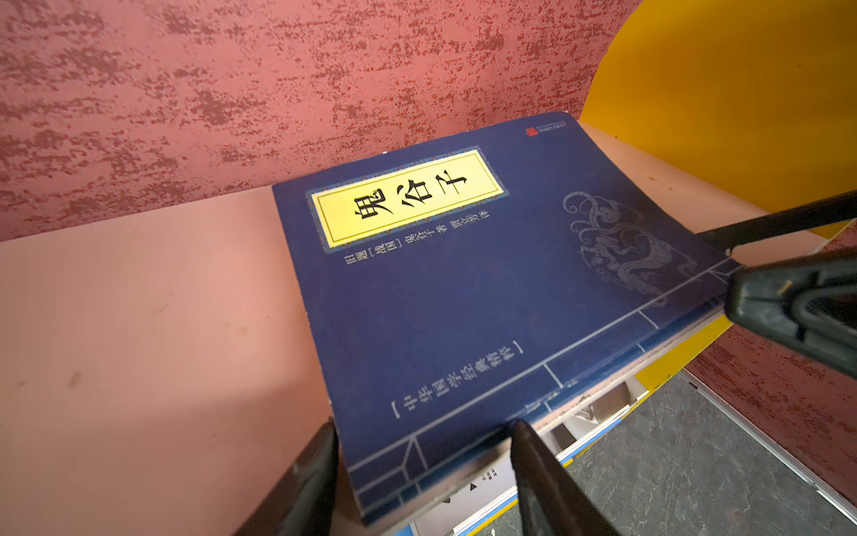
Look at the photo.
### Would 110 mm of travel straight ahead put the fingertips further forward than the yellow label?
yep

### Which lateral direction should the end effector move to line up with the yellow label?
left

### which way do i move the gripper sideways to line up with the navy book?
right

